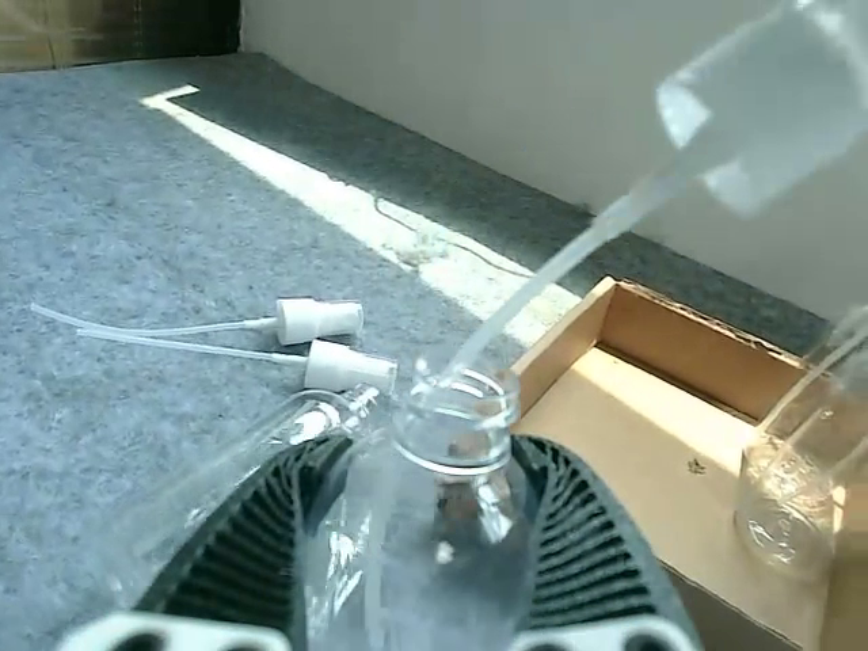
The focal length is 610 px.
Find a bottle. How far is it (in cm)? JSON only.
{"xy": [417, 566], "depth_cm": 9.2}
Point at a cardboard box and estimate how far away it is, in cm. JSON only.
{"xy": [646, 385], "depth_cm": 32.2}
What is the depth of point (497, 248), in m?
0.421
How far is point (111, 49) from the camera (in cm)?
62.4
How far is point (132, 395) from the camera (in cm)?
26.6
